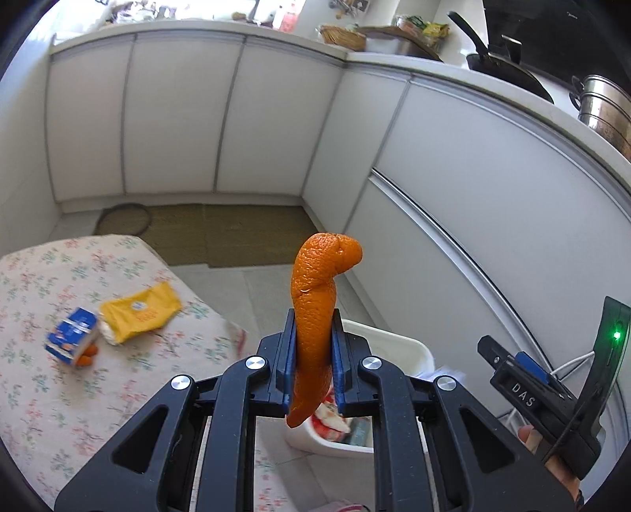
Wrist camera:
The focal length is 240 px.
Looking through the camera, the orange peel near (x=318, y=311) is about 10 cm away.
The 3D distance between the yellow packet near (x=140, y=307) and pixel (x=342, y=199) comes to 70 cm.
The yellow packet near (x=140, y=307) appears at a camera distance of 29 cm.
